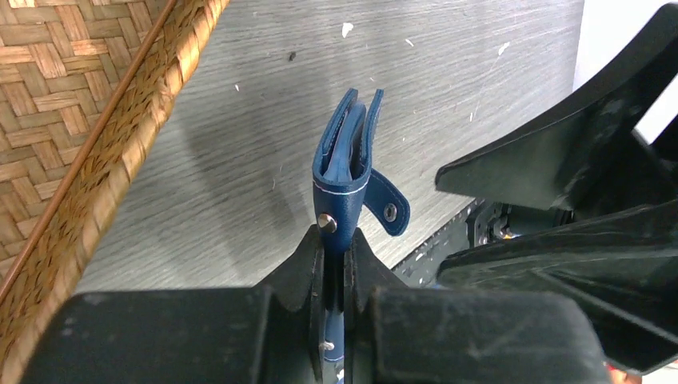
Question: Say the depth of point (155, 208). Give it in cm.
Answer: Approximately 15.5 centimeters.

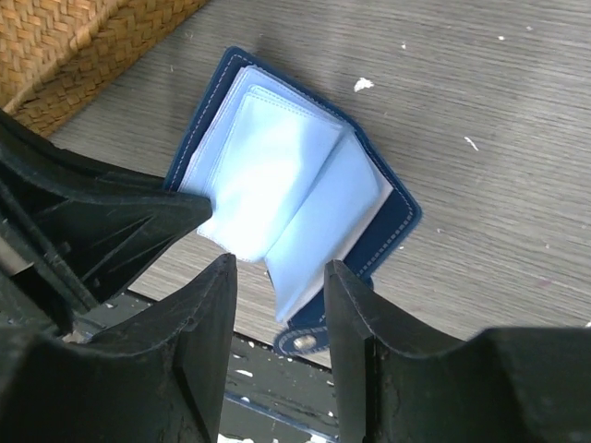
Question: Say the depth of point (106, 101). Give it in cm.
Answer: Approximately 26.3 centimeters.

